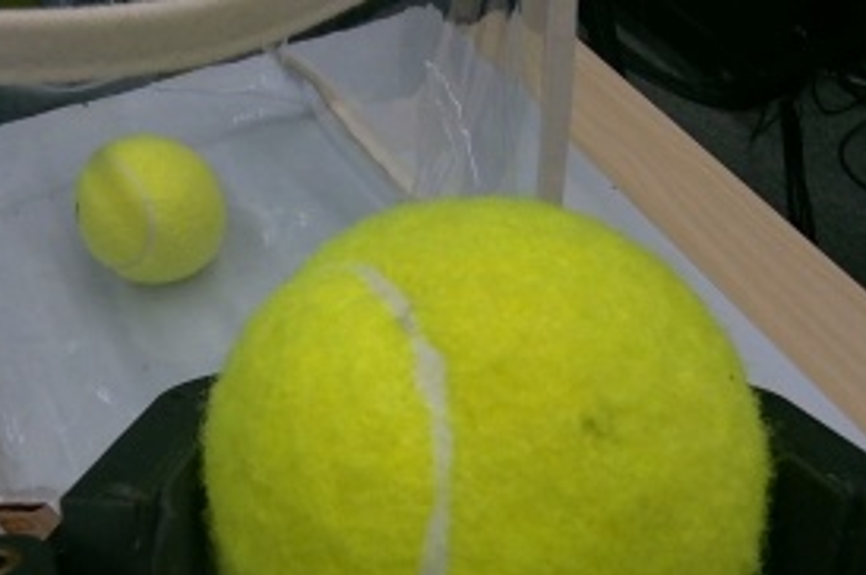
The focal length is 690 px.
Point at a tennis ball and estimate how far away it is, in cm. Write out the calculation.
Location: (150, 191)
Edge pixels: (77, 210), (225, 210)
Apparent size = 225 - 77 = 148 px
True size: about 6.3 cm
Depth = focal length * true size / apparent size = 690 * 6.3 / 148 = 29.4 cm
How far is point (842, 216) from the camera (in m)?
1.336
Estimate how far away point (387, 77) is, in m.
0.441
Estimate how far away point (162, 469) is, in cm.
7.4
